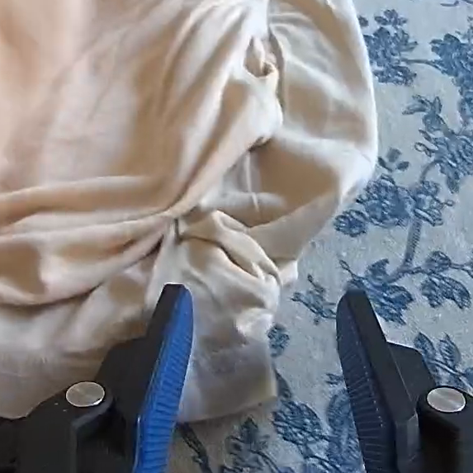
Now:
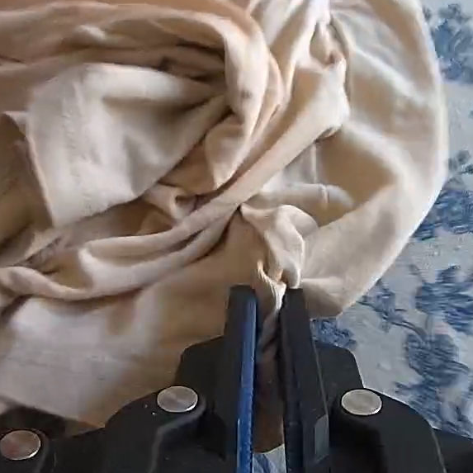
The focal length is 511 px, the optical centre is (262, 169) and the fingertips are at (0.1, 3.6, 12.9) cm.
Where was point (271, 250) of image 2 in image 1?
[206, 254]
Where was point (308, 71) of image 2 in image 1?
[239, 83]
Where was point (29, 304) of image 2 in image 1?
out of view
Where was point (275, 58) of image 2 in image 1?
[208, 73]
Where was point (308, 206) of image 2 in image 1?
[240, 212]
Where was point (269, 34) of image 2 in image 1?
[203, 51]
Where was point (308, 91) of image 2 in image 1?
[237, 102]
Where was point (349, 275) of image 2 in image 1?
[282, 274]
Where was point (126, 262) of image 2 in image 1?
[70, 269]
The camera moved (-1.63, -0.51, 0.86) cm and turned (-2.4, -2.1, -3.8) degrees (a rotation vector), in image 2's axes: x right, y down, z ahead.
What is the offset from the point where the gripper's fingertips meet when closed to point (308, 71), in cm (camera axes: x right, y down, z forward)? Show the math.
Same point in image 1: (239, 83)
Lens distortion: small
Corrected for the turn = (239, 83) rotated by (2.4, 2.1, 3.8) degrees = (264, 60)
Disparity in x = 264 - 308 = -44 px
Pixels from centre = 264 - 262 = 2 px
Depth = (focal length × move right - pixels from centre × move ahead) / disparity = (511 × (-1.63) - 2 × 0.86) / (-44) = (-832.93 - 1.72) / (-44) = -834.65 / (-44) = 19.0 cm
Right of the camera = (x - centre x) × depth / focal length = (308 - 262) × 19.0 / 511 = 1.7 cm
Down from the camera = (y - centre y) × depth / focal length = (71 - 169) × 19.0 / 511 = -3.6 cm
Offset = (right, down, depth) - fingertips = (1.7, -3.6, 19.0) - (0.1, 3.6, 12.9) = (1.6, -7.2, 6.1) cm
Between the fingers? no
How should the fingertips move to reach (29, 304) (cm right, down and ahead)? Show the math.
Same point in image 1: out of view, so can't triangulate
Estimated depth ≈ 13.8 cm
Right of the camera ≈ -7.0 cm
Down from the camera ≈ 4.0 cm
Offset = (right, down, depth) - fingertips = (-7.0, 4.0, 13.8) - (0.1, 3.6, 12.9) = (-7.1, 0.4, 0.9) cm
Between the fingers? no
